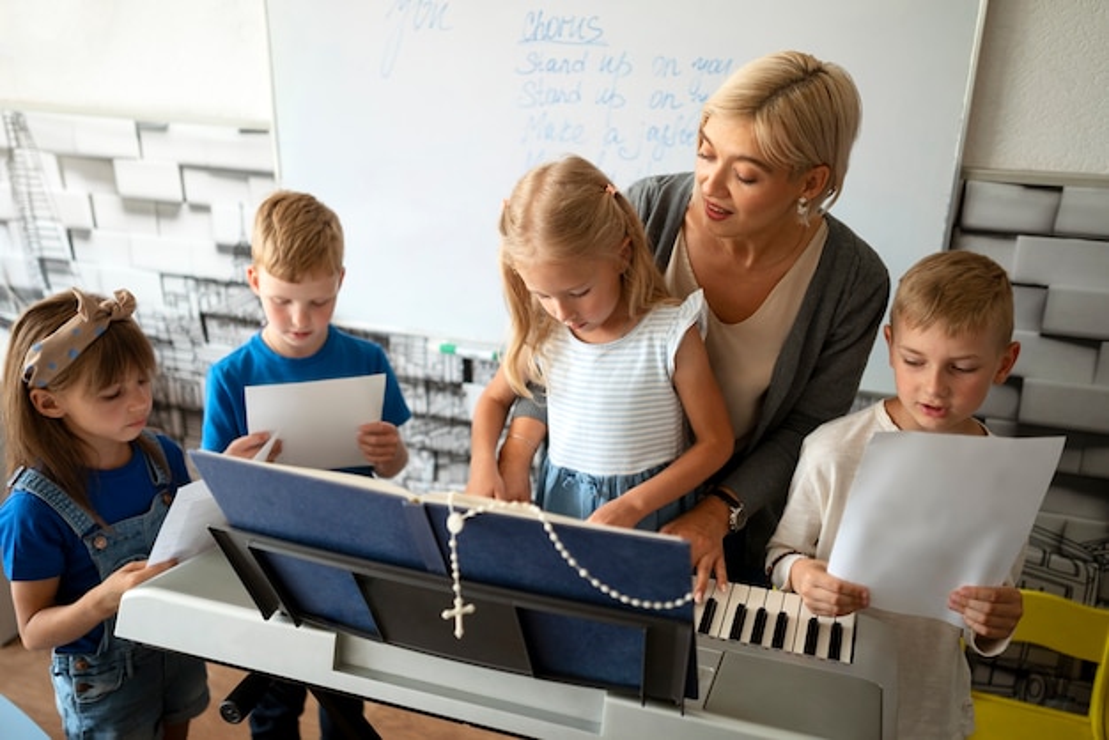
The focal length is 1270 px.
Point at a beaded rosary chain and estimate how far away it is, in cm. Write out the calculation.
Position in the image: (558, 546)
Edges: (450, 544), (691, 599)
Size in the image = √((691 − 450)² + (599 − 544)²) = 247 px
Actual size ≈ 23.3 cm
Distance = focal length × actual size ÷ size in the image = 1270 × 23.3 ÷ 247 = 119.8 cm
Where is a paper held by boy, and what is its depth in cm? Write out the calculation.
Position in the image: (939, 516)
Edges: (837, 576), (1063, 441)
Size in the image = √((1063 − 837)² + (576 − 441)²) = 263 px
Actual size ≈ 28.9 cm
Distance = focal length × actual size ÷ size in the image = 1270 × 28.9 ÷ 263 = 139.6 cm
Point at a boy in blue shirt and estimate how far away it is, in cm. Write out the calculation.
Position in the image: (296, 356)
Edges: (291, 192), (296, 733)
Size in the image = √((296 − 291)² + (733 − 192)²) = 541 px
Actual size ≈ 78.8 cm
Distance = focal length × actual size ÷ size in the image = 1270 × 78.8 ÷ 541 = 185.0 cm
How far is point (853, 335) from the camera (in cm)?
169.6
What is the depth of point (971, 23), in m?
2.079
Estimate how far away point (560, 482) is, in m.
1.681
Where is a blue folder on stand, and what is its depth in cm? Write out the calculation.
Position in the image: (498, 576)
Edges: (215, 498), (693, 636)
Size in the image = √((693 − 215)² + (636 − 498)²) = 498 px
Actual size ≈ 49.3 cm
Distance = focal length × actual size ÷ size in the image = 1270 × 49.3 ÷ 498 = 125.7 cm
